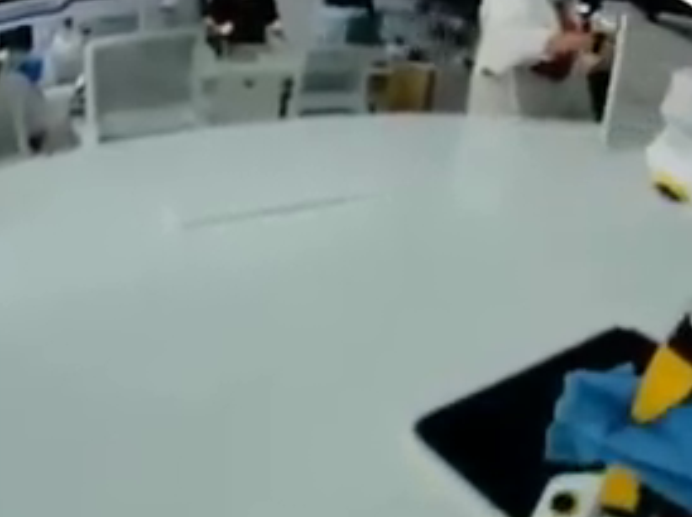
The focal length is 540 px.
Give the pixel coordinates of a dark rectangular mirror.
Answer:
(516, 437)

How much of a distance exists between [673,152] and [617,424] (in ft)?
0.522

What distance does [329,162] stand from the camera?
2.805 feet

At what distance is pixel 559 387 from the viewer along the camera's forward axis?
0.318 m

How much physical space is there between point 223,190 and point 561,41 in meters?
1.250

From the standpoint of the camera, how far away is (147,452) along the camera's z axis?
0.263 meters

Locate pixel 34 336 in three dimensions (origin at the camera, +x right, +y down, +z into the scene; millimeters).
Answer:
(-247, 49, 368)

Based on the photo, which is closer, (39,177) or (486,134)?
(39,177)

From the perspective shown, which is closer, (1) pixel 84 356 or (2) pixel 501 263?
(1) pixel 84 356

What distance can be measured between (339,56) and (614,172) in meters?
2.492

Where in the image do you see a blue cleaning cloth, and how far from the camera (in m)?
(617, 424), 0.264 m

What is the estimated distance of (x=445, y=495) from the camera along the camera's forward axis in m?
0.240

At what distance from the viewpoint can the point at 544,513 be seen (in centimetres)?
22.3

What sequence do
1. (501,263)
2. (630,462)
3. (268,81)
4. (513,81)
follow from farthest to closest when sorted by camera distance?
(268,81), (513,81), (501,263), (630,462)

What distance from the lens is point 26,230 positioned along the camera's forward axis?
58.7 cm

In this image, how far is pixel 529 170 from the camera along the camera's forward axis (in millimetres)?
912

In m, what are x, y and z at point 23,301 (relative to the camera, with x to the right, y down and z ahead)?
(-0.291, 0.024, 0.420)

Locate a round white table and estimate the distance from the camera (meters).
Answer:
(157, 374), 0.328 meters

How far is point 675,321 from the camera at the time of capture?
41.9cm

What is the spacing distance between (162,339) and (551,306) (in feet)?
1.023
